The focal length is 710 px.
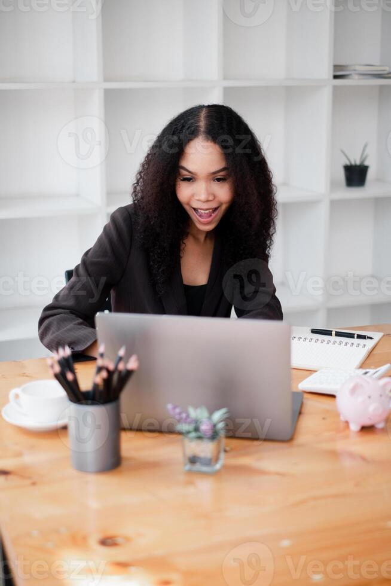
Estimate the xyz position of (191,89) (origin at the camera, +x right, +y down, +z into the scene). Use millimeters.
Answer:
(-20, -906, 3166)

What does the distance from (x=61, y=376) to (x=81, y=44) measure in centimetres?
208

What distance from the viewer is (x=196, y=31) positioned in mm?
3070

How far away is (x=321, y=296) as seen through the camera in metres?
3.32

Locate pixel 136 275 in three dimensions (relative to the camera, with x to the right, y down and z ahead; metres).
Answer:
(-0.18, -0.05, 2.10)

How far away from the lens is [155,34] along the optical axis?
314 cm

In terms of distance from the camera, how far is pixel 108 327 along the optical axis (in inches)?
51.8

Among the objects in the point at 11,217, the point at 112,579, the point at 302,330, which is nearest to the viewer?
the point at 112,579

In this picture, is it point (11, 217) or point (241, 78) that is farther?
point (241, 78)

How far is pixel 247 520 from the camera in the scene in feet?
3.51

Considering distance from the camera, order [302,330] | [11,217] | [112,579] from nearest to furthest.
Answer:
[112,579], [302,330], [11,217]

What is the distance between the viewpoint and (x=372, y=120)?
362 cm

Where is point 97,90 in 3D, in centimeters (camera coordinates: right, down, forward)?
(-39, -80, 281)

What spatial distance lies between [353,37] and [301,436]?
8.79 feet

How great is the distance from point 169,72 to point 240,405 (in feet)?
7.35

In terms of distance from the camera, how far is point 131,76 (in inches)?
123

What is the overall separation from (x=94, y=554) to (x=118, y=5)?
2614mm

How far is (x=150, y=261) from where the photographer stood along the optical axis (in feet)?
6.88

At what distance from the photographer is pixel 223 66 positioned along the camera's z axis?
10.8 ft

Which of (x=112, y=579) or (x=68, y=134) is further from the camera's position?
(x=68, y=134)

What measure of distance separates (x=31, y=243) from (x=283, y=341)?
215 cm

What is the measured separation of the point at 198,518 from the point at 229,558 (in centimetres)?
11

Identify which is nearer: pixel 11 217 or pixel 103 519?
pixel 103 519
